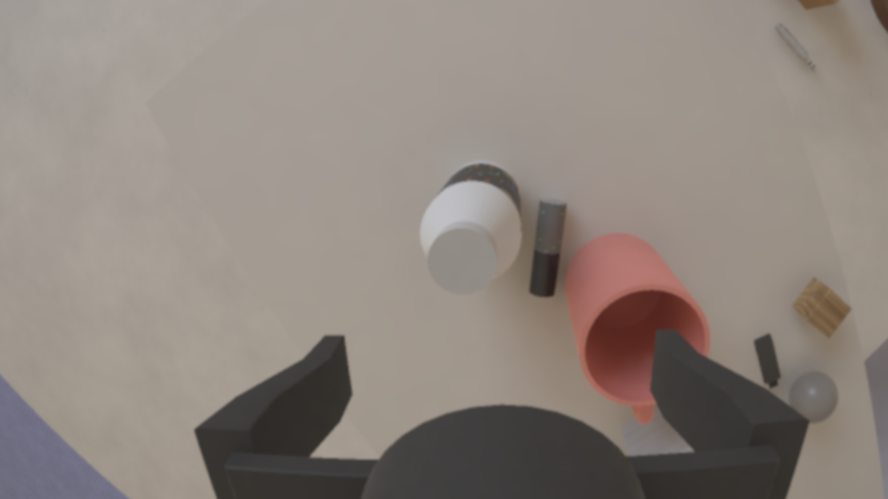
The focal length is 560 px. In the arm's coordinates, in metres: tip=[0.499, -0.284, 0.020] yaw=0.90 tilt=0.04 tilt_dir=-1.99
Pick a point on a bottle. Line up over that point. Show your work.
Bottle: pixel (473, 227)
Going straight down, the gripper lands at: (508, 256)
Offset right in the picture ≈ -0.015 m
Offset up in the picture ≈ 0.022 m
Picture right, in the arm's axes = (cos(yaw), sin(yaw)) = (cos(0.90), sin(0.90)) = (0.622, 0.783)
Picture up, in the arm's axes = (-sin(yaw), cos(yaw)) = (-0.783, 0.622)
Move = offset right × picture right + offset up × picture up = -0.015 × (0.622, 0.783) + 0.022 × (-0.783, 0.622) = (-0.027, 0.002) m
Goal = tip + move = (0.499, -0.284) + (-0.027, 0.002) = (0.472, -0.282) m
Length of the move = √((-0.027)² + 0.002²) = 0.027 m
Lined up to begin with (within 0.02 m)? 0.027 ≥ 0.02, so no
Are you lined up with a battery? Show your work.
Battery: pixel (547, 247)
Going straight down, the gripper lands at: (508, 256)
Offset right in the picture ≈ 0.024 m
Offset up in the picture ≈ -0.022 m
Picture right, in the arm's axes = (cos(yaw), sin(yaw)) = (cos(0.90), sin(0.90)) = (0.622, 0.783)
Picture up, in the arm's axes = (-sin(yaw), cos(yaw)) = (-0.783, 0.622)
Move = offset right × picture right + offset up × picture up = 0.024 × (0.622, 0.783) + (-0.022) × (-0.783, 0.622) = (0.032, 0.005) m
Goal = tip + move = (0.499, -0.284) + (0.032, 0.005) = (0.531, -0.279) m
Length of the move = √(0.032² + 0.005²) = 0.032 m
Lined up (within 0.02 m)? 0.032 ≥ 0.02, so no
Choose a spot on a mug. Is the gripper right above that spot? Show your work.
Mug: pixel (628, 316)
Going straight down, the gripper lands at: (508, 256)
Offset right in the picture ≈ 0.084 m
Offset up in the picture ≈ -0.077 m
Picture right, in the arm's axes = (cos(yaw), sin(yaw)) = (cos(0.90), sin(0.90)) = (0.622, 0.783)
Picture up, in the arm's axes = (-sin(yaw), cos(yaw)) = (-0.783, 0.622)
Move = offset right × picture right + offset up × picture up = 0.084 × (0.622, 0.783) + (-0.077) × (-0.783, 0.622) = (0.113, 0.018) m
Goal = tip + move = (0.499, -0.284) + (0.113, 0.018) = (0.612, -0.266) m
Length of the move = √(0.113² + 0.018²) = 0.114 m
Lined up (within 0.02 m)? 0.114 ≥ 0.02, so no
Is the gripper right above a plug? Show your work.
Plug: pixel (794, 45)
Going straight down, the gripper lands at: (508, 256)
Offset right in the picture ≈ 0.196 m
Offset up in the picture ≈ 0.122 m
Picture right, in the arm's axes = (cos(yaw), sin(yaw)) = (cos(0.90), sin(0.90)) = (0.622, 0.783)
Picture up, in the arm's axes = (-sin(yaw), cos(yaw)) = (-0.783, 0.622)
Move = offset right × picture right + offset up × picture up = 0.196 × (0.622, 0.783) + 0.122 × (-0.783, 0.622) = (0.026, 0.229) m
Goal = tip + move = (0.499, -0.284) + (0.026, 0.229) = (0.525, -0.055) m
Length of the move = √(0.026² + 0.229²) = 0.230 m
Lined up (within 0.02 m)? 0.230 ≥ 0.02, so no
